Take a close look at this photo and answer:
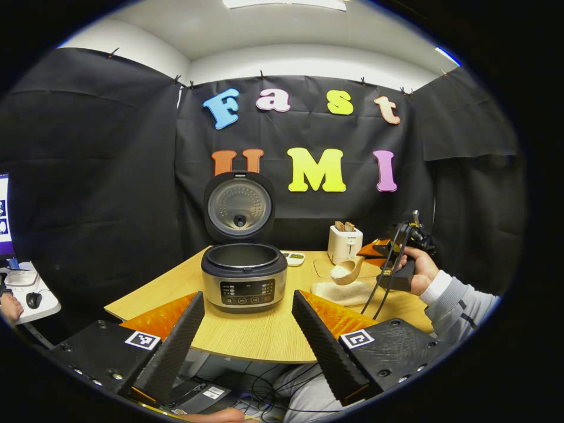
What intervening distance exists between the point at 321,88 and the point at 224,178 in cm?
110.3

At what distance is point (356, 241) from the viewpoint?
0.714m

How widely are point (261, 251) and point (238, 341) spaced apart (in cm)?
28.5

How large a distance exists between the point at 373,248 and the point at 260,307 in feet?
1.019

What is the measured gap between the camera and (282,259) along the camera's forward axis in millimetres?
461

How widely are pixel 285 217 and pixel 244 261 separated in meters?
0.652

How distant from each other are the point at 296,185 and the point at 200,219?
24.74 inches

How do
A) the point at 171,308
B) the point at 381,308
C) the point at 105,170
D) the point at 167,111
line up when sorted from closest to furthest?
the point at 171,308
the point at 381,308
the point at 105,170
the point at 167,111

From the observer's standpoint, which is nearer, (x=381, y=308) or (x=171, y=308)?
(x=171, y=308)

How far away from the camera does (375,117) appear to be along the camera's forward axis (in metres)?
1.012

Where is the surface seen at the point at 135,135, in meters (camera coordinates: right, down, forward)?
(-0.769, -0.482, 0.696)

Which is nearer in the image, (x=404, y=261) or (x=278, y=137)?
(x=404, y=261)

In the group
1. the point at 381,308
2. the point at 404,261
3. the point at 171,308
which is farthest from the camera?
the point at 381,308

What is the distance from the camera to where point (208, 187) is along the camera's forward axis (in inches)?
19.49

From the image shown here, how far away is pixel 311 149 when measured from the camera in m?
1.060

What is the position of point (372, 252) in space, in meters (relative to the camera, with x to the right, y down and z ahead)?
(0.212, 0.106, 0.387)

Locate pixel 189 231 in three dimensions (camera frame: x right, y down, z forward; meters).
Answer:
(-0.576, 0.146, 1.063)

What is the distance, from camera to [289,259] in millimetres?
811

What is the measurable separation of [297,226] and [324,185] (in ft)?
1.030

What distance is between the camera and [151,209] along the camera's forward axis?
846 mm

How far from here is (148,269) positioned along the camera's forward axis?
80.9 cm

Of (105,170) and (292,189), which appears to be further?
(292,189)

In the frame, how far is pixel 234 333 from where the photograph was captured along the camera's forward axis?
0.318 metres
